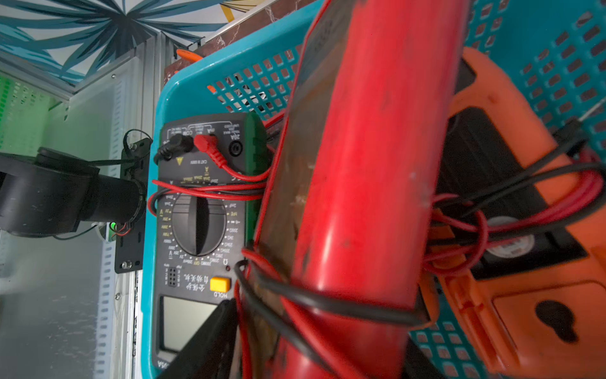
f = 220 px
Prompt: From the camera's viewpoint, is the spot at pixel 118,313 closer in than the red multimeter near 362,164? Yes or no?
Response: No

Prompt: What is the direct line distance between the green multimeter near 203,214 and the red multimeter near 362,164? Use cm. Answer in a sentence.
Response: In the real scene, the green multimeter near 203,214 and the red multimeter near 362,164 are separated by 12.1 centimeters, point to point.

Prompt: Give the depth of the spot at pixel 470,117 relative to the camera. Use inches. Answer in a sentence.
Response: The distance between the lens and the spot at pixel 470,117 is 4.9 inches.

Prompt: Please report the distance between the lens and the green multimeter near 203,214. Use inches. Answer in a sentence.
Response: The range from the camera to the green multimeter near 203,214 is 5.5 inches.

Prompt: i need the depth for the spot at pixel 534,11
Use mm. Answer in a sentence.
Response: Measured from the camera, the spot at pixel 534,11 is 156 millimeters away.

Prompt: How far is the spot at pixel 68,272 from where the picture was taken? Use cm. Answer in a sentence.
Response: The distance between the lens and the spot at pixel 68,272 is 38.0 centimeters.

